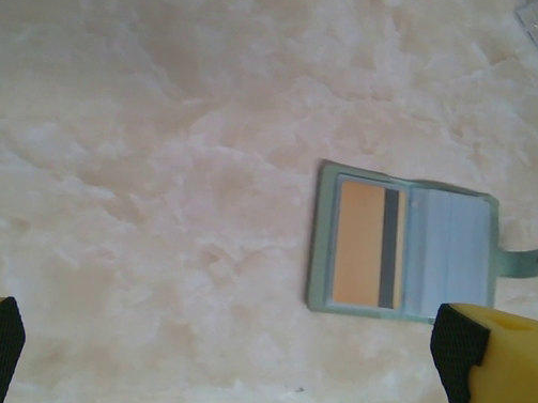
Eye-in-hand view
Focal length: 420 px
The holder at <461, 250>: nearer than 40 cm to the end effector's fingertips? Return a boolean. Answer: True
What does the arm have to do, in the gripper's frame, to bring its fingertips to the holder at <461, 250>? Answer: Right 17.9 cm, down 12.4 cm and forward 19.1 cm
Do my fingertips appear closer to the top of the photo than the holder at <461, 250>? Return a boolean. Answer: False
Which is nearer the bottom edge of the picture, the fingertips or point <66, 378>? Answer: Point <66, 378>
